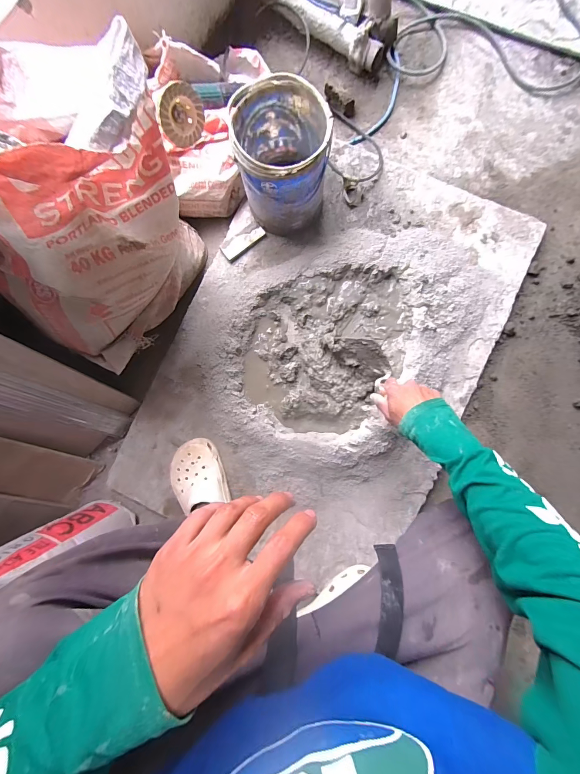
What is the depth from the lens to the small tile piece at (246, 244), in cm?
71.9
